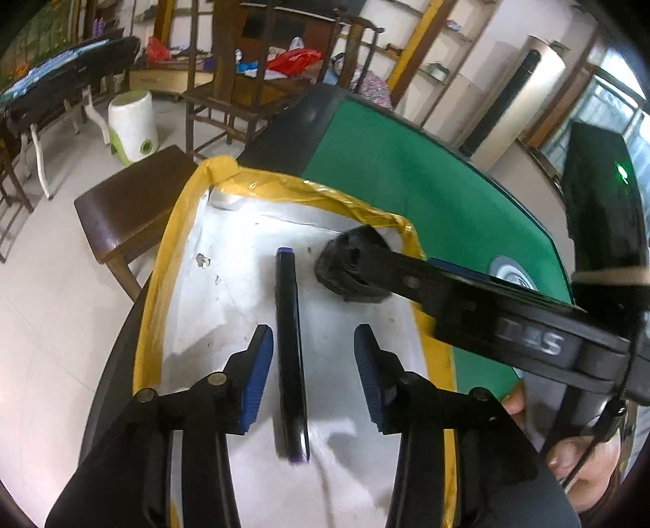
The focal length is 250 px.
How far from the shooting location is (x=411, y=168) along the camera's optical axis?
33.6cm

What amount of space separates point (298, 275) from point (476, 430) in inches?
5.40

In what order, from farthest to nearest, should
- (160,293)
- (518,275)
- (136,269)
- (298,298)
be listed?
(136,269), (518,275), (298,298), (160,293)

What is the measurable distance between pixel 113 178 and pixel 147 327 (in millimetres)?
619

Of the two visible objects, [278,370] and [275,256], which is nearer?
[278,370]

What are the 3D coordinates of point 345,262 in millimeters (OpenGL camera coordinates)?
(21, 2, -161)

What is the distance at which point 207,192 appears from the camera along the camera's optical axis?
14.7 cm

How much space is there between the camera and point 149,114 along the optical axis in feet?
3.03

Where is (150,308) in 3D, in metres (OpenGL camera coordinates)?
(-0.066, -0.017, -0.086)

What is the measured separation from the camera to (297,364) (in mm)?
129

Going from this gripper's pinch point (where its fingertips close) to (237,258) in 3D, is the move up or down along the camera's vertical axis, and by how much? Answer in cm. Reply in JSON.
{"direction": "up", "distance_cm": 4.0}

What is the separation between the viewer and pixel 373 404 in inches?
3.17

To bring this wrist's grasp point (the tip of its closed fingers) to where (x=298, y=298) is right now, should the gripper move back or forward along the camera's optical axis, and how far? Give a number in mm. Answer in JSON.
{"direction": "forward", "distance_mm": 31}

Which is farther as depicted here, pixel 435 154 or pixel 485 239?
pixel 435 154

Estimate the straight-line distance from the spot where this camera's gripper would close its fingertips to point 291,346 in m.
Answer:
0.01

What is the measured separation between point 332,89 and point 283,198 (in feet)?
1.38

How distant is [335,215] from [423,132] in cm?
42.9

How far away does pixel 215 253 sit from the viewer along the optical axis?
151 mm

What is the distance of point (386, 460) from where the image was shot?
12.6cm

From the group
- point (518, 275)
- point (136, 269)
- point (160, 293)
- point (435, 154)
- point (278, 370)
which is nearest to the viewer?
point (160, 293)

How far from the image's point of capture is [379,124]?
1.286 feet

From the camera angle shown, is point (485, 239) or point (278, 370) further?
point (485, 239)

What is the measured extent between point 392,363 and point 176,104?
2.15 meters

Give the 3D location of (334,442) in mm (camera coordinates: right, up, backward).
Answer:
(13, -106, -125)

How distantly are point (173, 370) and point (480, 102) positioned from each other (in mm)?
2308

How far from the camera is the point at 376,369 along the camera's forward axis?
0.09 metres

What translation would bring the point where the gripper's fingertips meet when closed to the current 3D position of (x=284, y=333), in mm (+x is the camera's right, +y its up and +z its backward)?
(-16, -3, -6)
